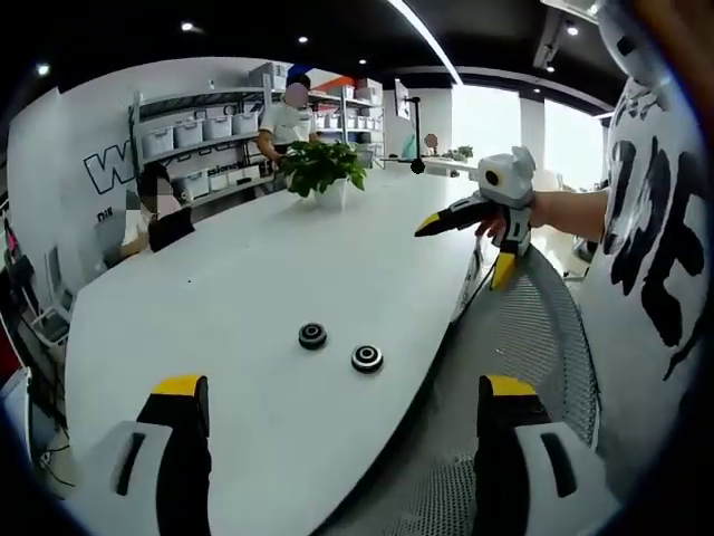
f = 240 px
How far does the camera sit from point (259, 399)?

27.1 cm

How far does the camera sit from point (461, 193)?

116.1 cm

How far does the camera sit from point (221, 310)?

43.3 cm

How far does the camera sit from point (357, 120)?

336.5 cm

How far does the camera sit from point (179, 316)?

41.4 cm

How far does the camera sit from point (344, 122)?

307.8 cm

